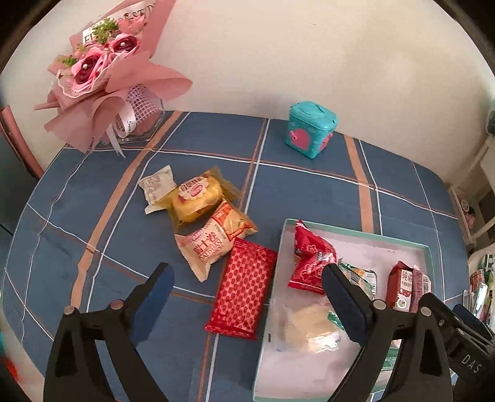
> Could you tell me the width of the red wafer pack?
53 mm
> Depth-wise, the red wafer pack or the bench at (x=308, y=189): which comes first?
the red wafer pack
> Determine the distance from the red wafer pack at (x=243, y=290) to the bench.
188 mm
